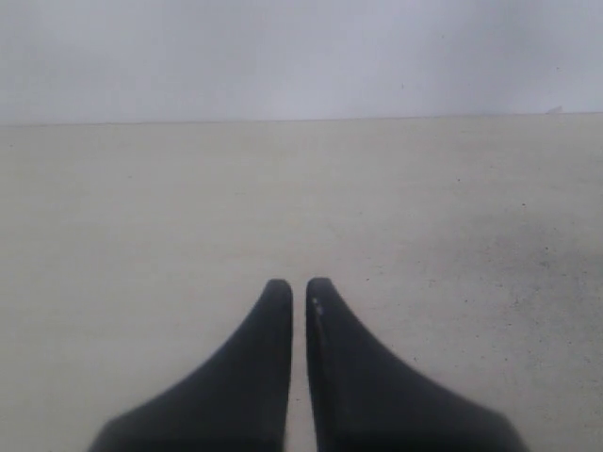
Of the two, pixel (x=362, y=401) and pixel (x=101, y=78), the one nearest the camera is pixel (x=362, y=401).
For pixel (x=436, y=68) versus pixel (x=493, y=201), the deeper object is pixel (x=436, y=68).
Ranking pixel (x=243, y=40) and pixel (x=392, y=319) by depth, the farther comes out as pixel (x=243, y=40).
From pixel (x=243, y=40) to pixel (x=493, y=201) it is 14.6 inches.
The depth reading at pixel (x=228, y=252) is 16.8 inches.
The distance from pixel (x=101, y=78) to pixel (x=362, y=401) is 26.7 inches.
